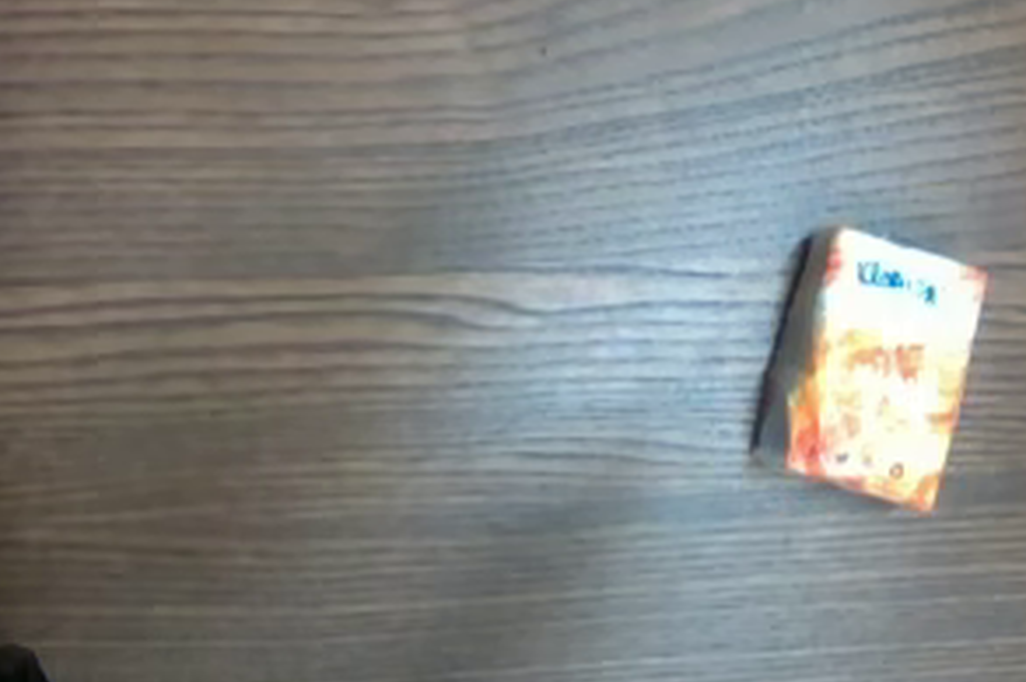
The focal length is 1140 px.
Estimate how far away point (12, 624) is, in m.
0.322
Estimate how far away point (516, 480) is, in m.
0.345
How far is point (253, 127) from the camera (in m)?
0.341
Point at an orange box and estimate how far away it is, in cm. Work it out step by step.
Position in the image: (877, 365)
Edges: (836, 488), (899, 244)
Apparent span = sqrt((899 - 836)^2 + (488 - 244)^2) = 252 px
Physical span ≈ 7.5 cm
Depth = focal length * physical span / apparent span = 1140 * 7.5 / 252 = 33.9 cm
